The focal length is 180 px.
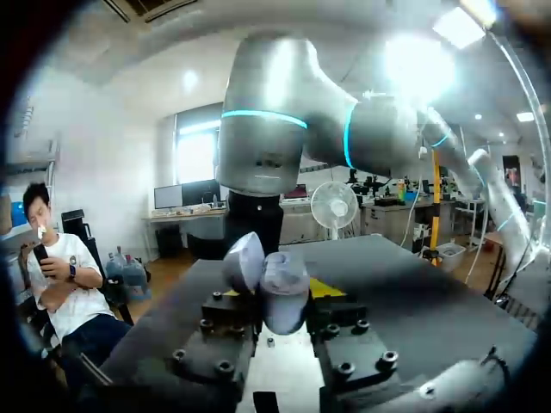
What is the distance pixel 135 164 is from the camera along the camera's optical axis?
2.03 meters

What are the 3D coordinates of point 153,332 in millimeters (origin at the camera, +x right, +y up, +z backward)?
(-224, -211, -198)

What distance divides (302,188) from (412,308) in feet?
7.96

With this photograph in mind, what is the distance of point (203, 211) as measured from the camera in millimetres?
2180

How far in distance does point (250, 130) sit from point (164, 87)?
9.235 feet

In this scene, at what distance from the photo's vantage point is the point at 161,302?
0.29 m

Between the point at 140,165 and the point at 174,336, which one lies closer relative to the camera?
the point at 174,336

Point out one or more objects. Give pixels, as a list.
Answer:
- case (277, 288)

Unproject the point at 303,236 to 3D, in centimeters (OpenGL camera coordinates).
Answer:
(29.3, -37.7, -263.5)

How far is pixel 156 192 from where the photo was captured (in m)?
2.44

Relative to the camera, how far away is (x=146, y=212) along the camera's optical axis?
229.9cm

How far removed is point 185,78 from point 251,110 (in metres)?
2.63

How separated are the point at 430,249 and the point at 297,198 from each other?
75.66 inches

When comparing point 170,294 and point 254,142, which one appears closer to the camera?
point 254,142

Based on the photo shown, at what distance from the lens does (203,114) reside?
105.67 inches

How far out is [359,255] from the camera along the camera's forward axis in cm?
49.8

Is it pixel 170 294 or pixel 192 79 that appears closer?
pixel 170 294

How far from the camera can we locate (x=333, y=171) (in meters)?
2.85
